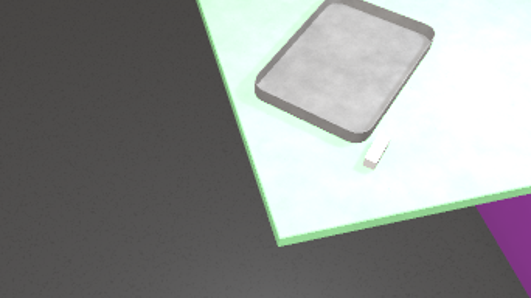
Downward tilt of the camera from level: 51 deg
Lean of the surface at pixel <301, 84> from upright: 90 deg
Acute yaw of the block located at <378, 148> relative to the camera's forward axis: 25 deg
